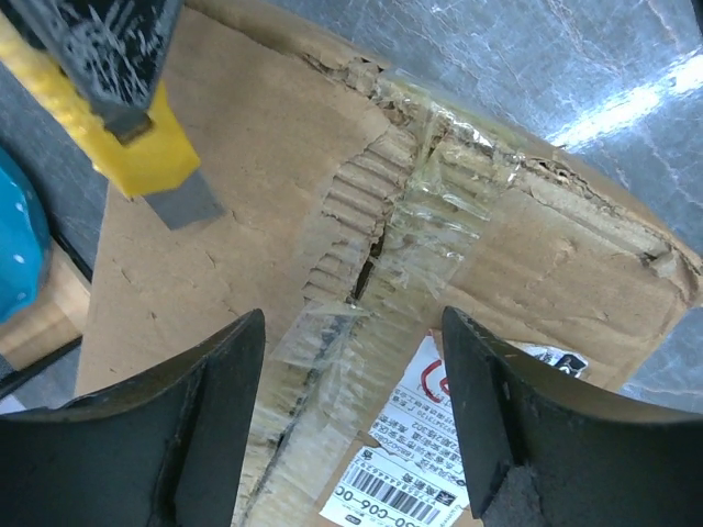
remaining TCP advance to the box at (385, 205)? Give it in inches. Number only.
0.6
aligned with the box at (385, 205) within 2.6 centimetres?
no
